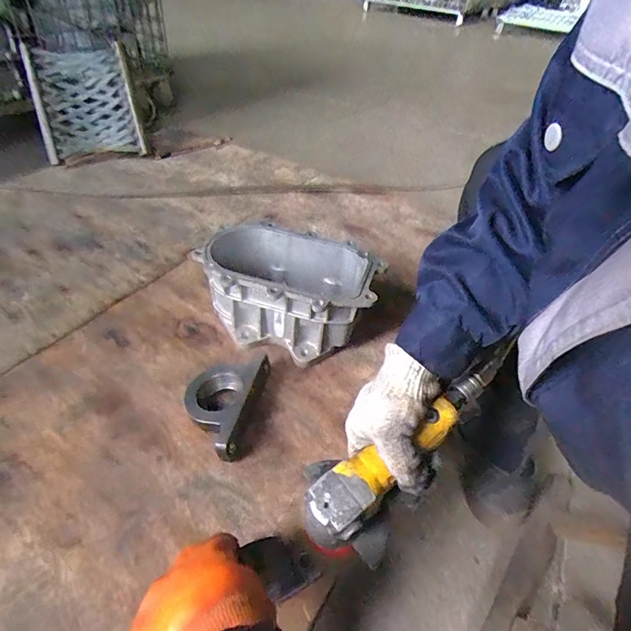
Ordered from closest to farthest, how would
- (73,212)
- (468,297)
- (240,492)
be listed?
(468,297)
(240,492)
(73,212)

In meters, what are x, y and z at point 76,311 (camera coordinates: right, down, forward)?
(-0.396, -0.007, 0.676)

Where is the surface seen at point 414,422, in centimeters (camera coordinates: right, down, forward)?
(8.6, 9.3, 35.4)

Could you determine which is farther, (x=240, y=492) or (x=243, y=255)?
(x=243, y=255)

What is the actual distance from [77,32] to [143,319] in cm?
114.3

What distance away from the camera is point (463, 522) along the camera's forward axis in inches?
22.29

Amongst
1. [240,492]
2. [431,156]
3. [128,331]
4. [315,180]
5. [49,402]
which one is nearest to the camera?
[240,492]

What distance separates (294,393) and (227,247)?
0.256m

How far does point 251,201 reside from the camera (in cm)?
96.5

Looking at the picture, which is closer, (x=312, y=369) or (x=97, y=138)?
(x=312, y=369)

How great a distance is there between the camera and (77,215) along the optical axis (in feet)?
2.958

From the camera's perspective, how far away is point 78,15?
3.998ft

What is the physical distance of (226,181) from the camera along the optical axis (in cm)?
104.0

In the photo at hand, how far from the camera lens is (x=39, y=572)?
40.3 cm

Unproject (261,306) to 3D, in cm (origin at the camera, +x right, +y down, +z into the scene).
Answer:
(-7.9, -1.3, 59.3)

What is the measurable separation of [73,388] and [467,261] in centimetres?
53.2

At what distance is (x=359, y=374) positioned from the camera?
613mm

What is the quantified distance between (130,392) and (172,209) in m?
0.519

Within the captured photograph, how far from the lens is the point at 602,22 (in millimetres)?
185

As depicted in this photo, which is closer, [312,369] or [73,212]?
[312,369]

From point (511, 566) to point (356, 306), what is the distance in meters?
0.388

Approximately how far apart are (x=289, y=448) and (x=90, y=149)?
3.373 feet

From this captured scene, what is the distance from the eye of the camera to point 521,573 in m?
0.516
